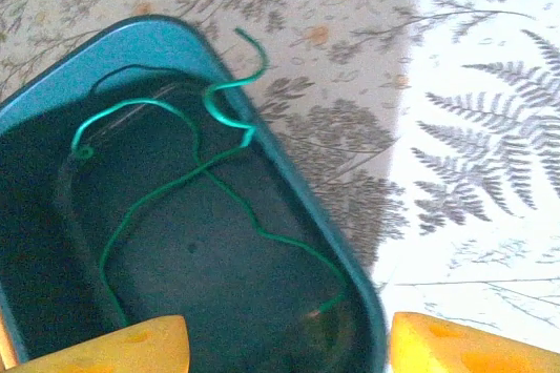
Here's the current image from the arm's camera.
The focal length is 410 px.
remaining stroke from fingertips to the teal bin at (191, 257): 0.14 m
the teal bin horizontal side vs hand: left
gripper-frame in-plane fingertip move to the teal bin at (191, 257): left 0.06 m, then down 0.08 m
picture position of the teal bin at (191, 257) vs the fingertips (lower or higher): higher
